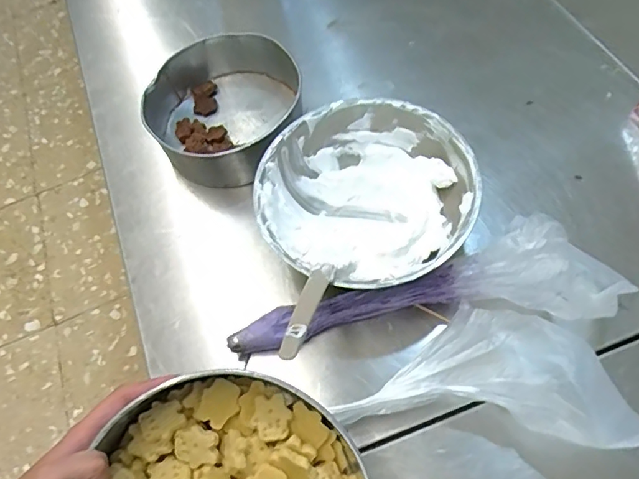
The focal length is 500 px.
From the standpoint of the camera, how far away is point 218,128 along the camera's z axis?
2.224 feet

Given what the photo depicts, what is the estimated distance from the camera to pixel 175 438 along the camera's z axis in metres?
0.35

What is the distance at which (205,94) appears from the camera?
70.3cm

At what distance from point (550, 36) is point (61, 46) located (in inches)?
69.29

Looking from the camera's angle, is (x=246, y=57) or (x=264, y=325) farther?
(x=246, y=57)

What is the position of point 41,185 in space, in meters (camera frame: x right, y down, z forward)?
(-0.917, -0.177, 1.564)

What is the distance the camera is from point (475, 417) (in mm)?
491

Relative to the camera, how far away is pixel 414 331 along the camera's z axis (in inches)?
21.15

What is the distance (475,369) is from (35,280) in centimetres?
136.4

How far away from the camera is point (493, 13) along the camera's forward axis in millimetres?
730

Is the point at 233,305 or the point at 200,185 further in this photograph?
the point at 200,185

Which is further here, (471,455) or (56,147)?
(56,147)

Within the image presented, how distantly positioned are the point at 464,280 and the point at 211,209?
313mm

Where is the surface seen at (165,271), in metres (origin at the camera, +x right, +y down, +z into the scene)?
(-0.187, 0.039, 0.588)

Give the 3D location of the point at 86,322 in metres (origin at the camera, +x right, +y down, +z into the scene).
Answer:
(-0.658, 0.235, 1.352)

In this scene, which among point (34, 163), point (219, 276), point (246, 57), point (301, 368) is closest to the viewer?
point (301, 368)

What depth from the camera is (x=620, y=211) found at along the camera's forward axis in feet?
1.90

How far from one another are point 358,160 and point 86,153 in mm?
1316

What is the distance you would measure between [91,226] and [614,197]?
1370 millimetres

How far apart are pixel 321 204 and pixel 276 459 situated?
325 millimetres

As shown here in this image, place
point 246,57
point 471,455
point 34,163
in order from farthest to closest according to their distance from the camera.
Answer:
point 34,163, point 246,57, point 471,455

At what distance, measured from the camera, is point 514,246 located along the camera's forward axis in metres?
0.49

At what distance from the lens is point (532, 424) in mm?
448
